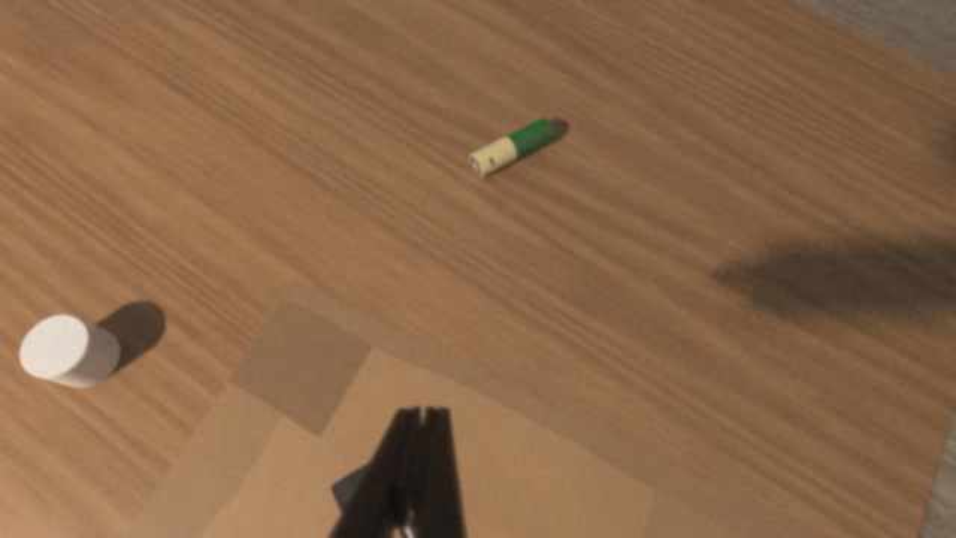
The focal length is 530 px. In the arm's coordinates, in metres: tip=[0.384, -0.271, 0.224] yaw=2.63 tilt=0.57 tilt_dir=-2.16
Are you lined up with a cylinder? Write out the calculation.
Cylinder: pixel (69, 351)
Going straight down, the gripper lands at: (436, 459)
Gap right in the picture ≈ -0.158 m
Gap up in the picture ≈ 0.047 m
Picture right, in the arm's axes = (cos(yaw), sin(yaw)) = (cos(2.63), sin(2.63)) = (-0.872, 0.490)
Picture up, in the arm's axes = (-sin(yaw), cos(yaw)) = (-0.490, -0.872)
Move = gap right × picture right + gap up × picture up = -0.158 × (-0.872, 0.490) + 0.047 × (-0.490, -0.872) = (0.115, -0.118) m
New position = tip + move = (0.384, -0.271) + (0.115, -0.118) = (0.499, -0.389) m
Length of the move = √(0.115² + (-0.118)²) = 0.165 m
Lined up (within 0.02 m)? 0.165 ≥ 0.02, so no
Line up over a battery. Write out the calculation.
Battery: pixel (511, 147)
Going straight down, the gripper lands at: (436, 459)
Gap right in the picture ≈ 0.041 m
Gap up in the picture ≈ 0.162 m
Picture right, in the arm's axes = (cos(yaw), sin(yaw)) = (cos(2.63), sin(2.63)) = (-0.872, 0.490)
Picture up, in the arm's axes = (-sin(yaw), cos(yaw)) = (-0.490, -0.872)
Move = gap right × picture right + gap up × picture up = 0.041 × (-0.872, 0.490) + 0.162 × (-0.490, -0.872) = (-0.115, -0.121) m
New position = tip + move = (0.384, -0.271) + (-0.115, -0.121) = (0.269, -0.392) m
Length of the move = √((-0.115)² + (-0.121)²) = 0.167 m
Lined up to begin with (within 0.02 m)? 0.167 ≥ 0.02, so no
